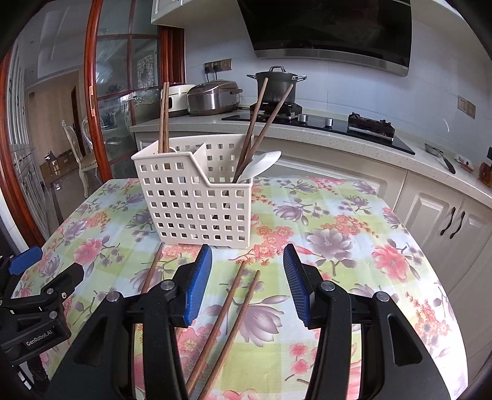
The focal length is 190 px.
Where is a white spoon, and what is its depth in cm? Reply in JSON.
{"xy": [262, 163], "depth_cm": 21.9}
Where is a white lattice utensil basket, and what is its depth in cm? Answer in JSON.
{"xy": [193, 202], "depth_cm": 23.1}
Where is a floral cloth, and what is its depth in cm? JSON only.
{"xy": [344, 231], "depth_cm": 30.3}
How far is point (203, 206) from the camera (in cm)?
23.6
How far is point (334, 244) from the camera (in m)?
0.278
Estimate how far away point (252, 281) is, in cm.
22.8
